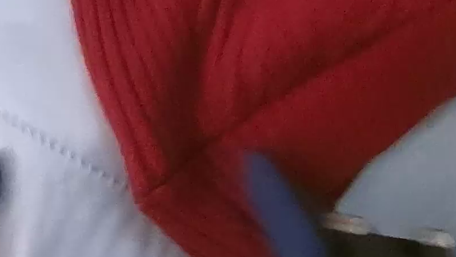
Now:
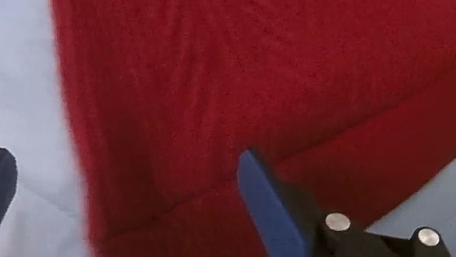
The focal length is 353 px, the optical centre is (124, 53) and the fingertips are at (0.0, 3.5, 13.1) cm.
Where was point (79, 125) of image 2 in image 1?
[102, 72]
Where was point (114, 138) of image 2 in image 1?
[140, 83]
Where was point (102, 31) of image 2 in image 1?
out of view
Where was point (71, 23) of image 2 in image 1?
out of view
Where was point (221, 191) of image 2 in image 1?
[253, 124]
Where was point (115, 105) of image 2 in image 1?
[137, 47]
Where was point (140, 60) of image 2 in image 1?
out of view
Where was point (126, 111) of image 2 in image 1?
[149, 53]
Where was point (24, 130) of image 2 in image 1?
[42, 84]
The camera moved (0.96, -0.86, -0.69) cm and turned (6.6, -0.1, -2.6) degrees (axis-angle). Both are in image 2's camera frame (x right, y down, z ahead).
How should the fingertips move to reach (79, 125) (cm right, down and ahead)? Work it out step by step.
Same point in image 1: (102, 72)
Lens distortion: small
Corrected for the turn = (102, 72) rotated by (-6.6, 0.1, 2.6) degrees = (101, 112)
Parallax in x = 101 - 79 = 22 px
Pixels from centre = 101 - 124 = -23 px
Depth = (focal length * move right - pixels from centre * move ahead) / parallax = (353 * 0.96 - (-23) * (-0.69)) / 22 = (338.88 - 15.87) / 22 = 323.01 / 22 = 14.7 cm
Right of the camera = (x - centre x) * depth / focal length = (79 - 124) * 14.7 / 353 = -1.9 cm
Down from the camera = (y - centre y) * depth / focal length = (125 - 53) * 14.7 / 353 = 3.0 cm
From the fingertips = (right, down, depth) - fingertips = (-1.9, 3.0, 14.7) - (0.0, 3.5, 13.1) = (-1.9, -0.5, 1.6) cm
Is that point where the fingertips would close? no
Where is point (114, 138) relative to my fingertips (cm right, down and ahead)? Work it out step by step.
Same point in image 1: (140, 83)
Lens distortion: small
Corrected for the turn = (140, 83) rotated by (-6.6, 0.1, 2.6) degrees = (139, 125)
Parallax in x = 139 - 114 = 25 px
Pixels from centre = 139 - 124 = 15 px
Depth = (focal length * move right - pixels from centre * move ahead) / parallax = (353 * 0.96 - 15 * (-0.69)) / 25 = (338.88 - (-10.35)) / 25 = 349.23 / 25 = 14.0 cm
Right of the camera = (x - centre x) * depth / focal length = (114 - 124) * 14.0 / 353 = -0.4 cm
Down from the camera = (y - centre y) * depth / focal length = (138 - 53) * 14.0 / 353 = 3.4 cm
From the fingertips = (right, down, depth) - fingertips = (-0.4, 3.4, 14.0) - (0.0, 3.5, 13.1) = (-0.4, -0.1, 0.9) cm
Is that point where the fingertips would close? maybe
